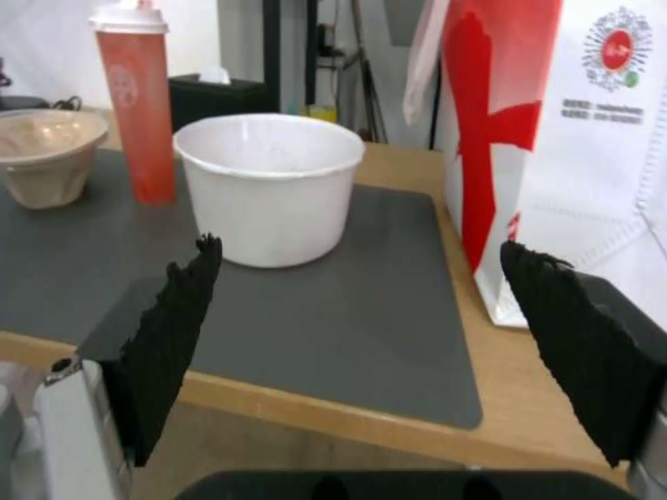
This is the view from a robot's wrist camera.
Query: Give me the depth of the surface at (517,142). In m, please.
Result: 0.297
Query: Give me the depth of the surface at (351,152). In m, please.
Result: 0.452
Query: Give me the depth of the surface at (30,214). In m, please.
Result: 0.444
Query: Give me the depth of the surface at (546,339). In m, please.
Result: 0.099
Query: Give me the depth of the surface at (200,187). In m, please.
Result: 0.352
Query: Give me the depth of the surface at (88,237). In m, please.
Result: 0.409
